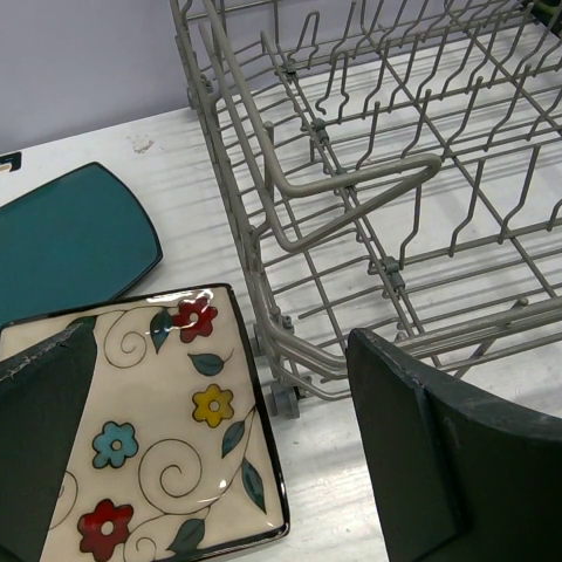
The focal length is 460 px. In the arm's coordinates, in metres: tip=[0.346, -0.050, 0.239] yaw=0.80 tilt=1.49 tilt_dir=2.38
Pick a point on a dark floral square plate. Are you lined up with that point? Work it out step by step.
Dark floral square plate: pixel (175, 477)
Going straight down, the gripper lands at: (259, 480)
Offset right in the picture ≈ -0.061 m
Offset up in the picture ≈ 0.002 m
Picture right, in the arm's axes = (cos(yaw), sin(yaw)) = (cos(0.80), sin(0.80)) = (0.697, 0.717)
Picture up, in the arm's axes = (-sin(yaw), cos(yaw)) = (-0.717, 0.697)
Move = offset right × picture right + offset up × picture up = -0.061 × (0.697, 0.717) + 0.002 × (-0.717, 0.697) = (-0.044, -0.042) m
New position = tip + move = (0.346, -0.050) + (-0.044, -0.042) = (0.302, -0.092) m
Distance to move = √((-0.044)² + (-0.042)²) = 0.061 m
Lined up (within 0.02 m)? 0.061 ≥ 0.02, so no
